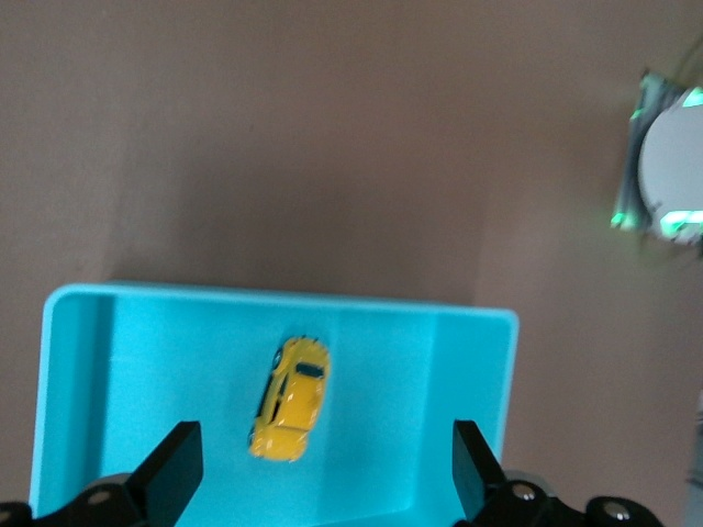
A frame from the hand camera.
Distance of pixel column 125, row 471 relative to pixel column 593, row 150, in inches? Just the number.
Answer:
22.7
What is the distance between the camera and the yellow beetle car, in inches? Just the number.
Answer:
13.3
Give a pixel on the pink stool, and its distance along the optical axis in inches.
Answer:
No pink stool in this image
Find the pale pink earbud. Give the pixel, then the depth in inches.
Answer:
No pale pink earbud visible
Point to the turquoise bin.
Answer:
column 165, row 363
